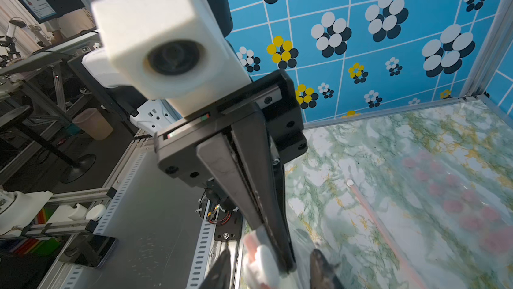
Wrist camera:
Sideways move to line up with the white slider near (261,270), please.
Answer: Left 0.2 cm
